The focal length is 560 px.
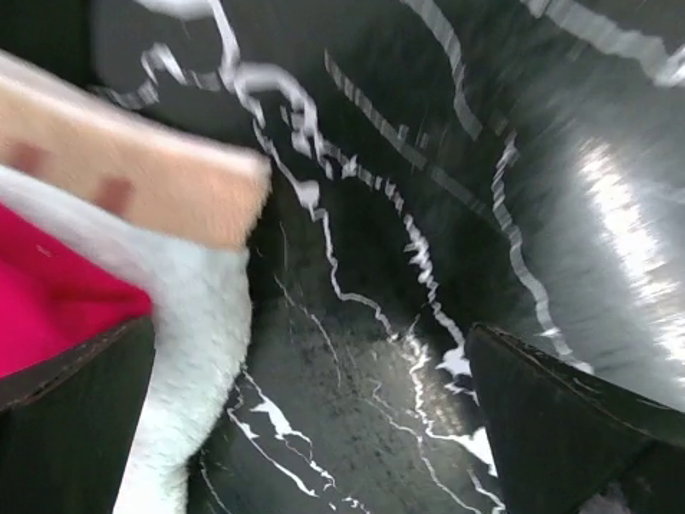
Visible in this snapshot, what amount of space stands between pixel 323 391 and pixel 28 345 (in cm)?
9.1

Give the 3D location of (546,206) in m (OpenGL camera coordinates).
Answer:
(0.056, 0.014, -0.158)

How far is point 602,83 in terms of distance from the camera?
14.7 cm

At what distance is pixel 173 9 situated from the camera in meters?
0.16

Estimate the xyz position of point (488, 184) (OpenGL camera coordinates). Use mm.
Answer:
(41, 20, -159)

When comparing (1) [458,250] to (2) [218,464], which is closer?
(1) [458,250]

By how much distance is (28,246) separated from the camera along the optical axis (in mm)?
143

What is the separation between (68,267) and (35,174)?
0.03 meters

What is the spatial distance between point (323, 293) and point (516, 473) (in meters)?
0.08

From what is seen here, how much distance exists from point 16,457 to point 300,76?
120 mm

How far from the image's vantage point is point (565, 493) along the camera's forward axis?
3.73 inches

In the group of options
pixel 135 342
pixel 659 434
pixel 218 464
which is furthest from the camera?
pixel 218 464

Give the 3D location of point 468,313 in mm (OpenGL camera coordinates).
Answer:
(38, -17, -170)

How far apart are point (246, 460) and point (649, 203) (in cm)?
15.4

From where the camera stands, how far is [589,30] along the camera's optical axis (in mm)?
144

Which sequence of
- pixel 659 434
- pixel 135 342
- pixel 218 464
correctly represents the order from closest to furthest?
pixel 659 434
pixel 135 342
pixel 218 464

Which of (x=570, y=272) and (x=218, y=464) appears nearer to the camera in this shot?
(x=570, y=272)

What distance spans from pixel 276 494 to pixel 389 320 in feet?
0.27

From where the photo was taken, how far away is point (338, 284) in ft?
0.58

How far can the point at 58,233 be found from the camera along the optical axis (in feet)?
0.48

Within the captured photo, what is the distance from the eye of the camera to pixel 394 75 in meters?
0.16

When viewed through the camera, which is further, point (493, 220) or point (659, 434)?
point (493, 220)

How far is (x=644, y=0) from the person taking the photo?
140 mm
